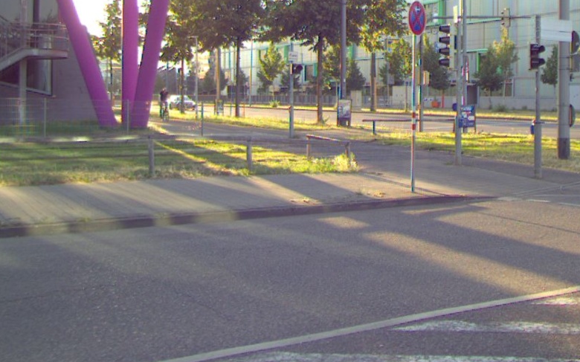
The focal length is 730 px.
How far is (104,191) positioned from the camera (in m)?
11.3

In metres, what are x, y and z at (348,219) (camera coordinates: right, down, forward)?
(0.78, 0.48, 9.75)

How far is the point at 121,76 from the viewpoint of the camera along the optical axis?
31.5m

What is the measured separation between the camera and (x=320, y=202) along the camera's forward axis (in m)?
11.2

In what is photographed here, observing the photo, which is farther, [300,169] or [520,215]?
[300,169]

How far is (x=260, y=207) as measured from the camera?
10.7 metres

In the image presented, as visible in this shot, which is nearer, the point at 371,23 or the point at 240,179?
the point at 240,179

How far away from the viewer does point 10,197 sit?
10.7 meters

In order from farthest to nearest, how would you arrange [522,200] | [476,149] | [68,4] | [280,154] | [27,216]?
[68,4] > [476,149] > [280,154] > [522,200] > [27,216]

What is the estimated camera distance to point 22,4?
31.2 m

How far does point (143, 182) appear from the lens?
12.3 metres

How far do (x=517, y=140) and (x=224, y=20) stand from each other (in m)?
26.2

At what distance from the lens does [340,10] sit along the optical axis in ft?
114

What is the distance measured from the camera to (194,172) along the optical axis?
13675 millimetres

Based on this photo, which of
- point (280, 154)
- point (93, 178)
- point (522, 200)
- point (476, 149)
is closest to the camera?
point (522, 200)

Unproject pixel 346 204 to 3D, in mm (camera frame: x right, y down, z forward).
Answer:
(888, 328, 11402)

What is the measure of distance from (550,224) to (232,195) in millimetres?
4632

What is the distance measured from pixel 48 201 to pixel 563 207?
741 centimetres

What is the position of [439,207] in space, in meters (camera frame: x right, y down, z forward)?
(2.23, 0.37, 10.93)

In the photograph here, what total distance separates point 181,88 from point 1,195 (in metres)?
46.7

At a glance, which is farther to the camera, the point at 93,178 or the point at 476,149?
the point at 476,149

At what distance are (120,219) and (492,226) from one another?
4.75m

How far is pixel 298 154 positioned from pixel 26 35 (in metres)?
19.8
